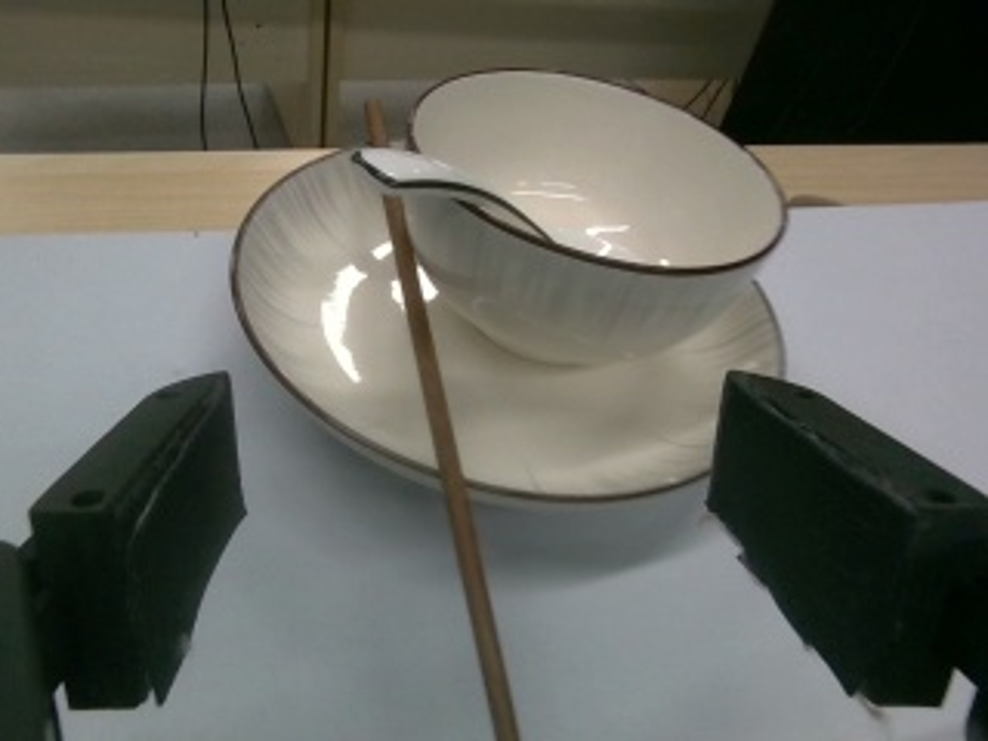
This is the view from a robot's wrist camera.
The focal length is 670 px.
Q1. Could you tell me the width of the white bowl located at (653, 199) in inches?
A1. 4.3

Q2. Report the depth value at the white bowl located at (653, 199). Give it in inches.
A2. 9.2

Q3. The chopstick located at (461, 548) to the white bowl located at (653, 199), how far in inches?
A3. 5.9

